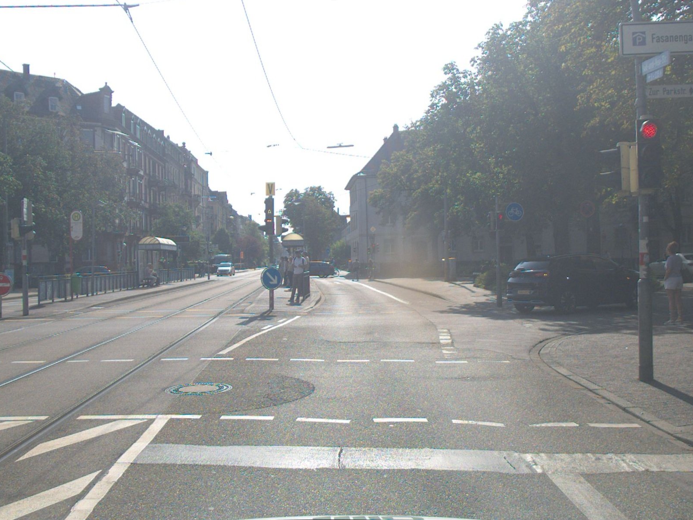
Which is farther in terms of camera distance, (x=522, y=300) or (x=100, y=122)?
(x=100, y=122)

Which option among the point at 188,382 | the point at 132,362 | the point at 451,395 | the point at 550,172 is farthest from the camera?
the point at 550,172

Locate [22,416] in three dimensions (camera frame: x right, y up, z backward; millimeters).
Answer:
(-3250, -1491, -6946)

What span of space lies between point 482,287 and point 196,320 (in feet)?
56.0

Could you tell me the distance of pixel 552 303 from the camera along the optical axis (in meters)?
18.6

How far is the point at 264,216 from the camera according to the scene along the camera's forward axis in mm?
21036

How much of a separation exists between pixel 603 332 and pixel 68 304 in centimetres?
1883

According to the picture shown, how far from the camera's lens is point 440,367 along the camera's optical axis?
9.92 m

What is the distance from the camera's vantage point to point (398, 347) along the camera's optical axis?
40.0ft

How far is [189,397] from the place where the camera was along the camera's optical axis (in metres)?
7.59

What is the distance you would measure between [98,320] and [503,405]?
1447 centimetres

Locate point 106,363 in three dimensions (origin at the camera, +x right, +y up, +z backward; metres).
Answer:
(-3.64, -1.49, -10.52)

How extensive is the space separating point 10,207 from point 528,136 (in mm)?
35623

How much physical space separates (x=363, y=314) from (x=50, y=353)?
9.86m

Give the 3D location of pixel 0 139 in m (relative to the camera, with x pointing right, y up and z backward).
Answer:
(-23.86, 7.92, -47.61)

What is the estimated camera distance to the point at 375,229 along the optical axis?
208ft

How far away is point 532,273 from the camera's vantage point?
1894 cm

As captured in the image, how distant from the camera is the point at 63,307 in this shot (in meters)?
24.6

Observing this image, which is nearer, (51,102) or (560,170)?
(560,170)

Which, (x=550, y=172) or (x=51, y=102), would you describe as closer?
(x=550, y=172)

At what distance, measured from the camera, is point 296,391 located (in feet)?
26.3

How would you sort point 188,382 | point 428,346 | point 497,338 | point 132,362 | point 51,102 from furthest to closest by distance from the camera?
1. point 51,102
2. point 497,338
3. point 428,346
4. point 132,362
5. point 188,382

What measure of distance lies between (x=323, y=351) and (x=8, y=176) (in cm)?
3380
